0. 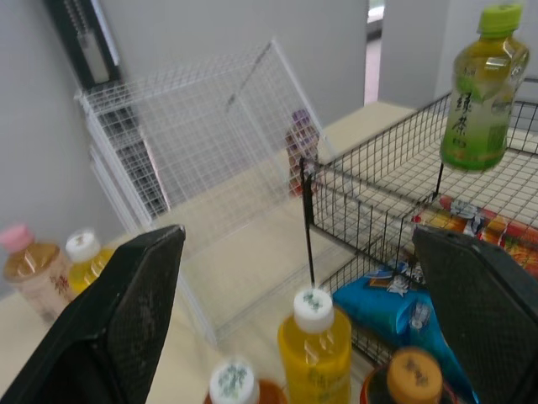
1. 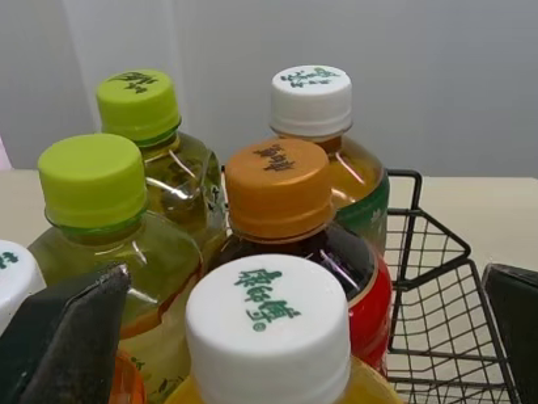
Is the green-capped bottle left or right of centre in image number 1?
Left
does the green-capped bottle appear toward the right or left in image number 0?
Right
